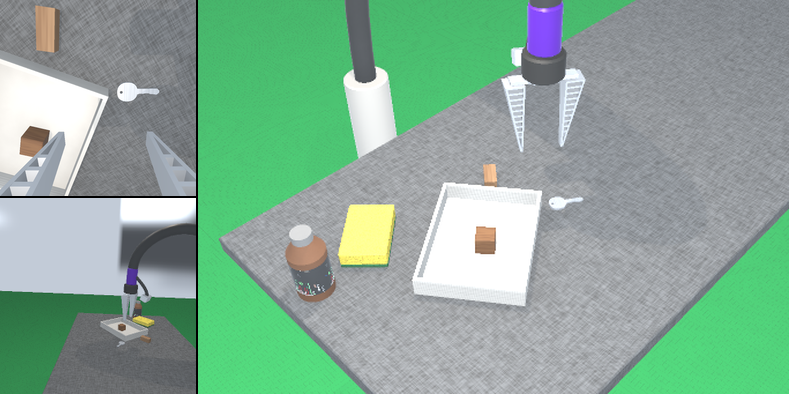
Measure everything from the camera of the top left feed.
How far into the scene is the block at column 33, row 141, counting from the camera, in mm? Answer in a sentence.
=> From where the picture was taken, the block at column 33, row 141 is about 229 mm away.
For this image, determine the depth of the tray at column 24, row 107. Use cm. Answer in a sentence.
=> The distance from the camera to the tray at column 24, row 107 is 24.5 cm.
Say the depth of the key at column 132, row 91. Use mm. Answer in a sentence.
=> From the viewpoint of this photo, the key at column 132, row 91 is 226 mm away.
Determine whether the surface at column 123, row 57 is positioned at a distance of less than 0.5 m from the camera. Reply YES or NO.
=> YES
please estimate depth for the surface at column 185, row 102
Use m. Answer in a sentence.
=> Along the camera's viewing axis, the surface at column 185, row 102 is 0.232 m out.
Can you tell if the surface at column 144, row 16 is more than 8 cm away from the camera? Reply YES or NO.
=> YES
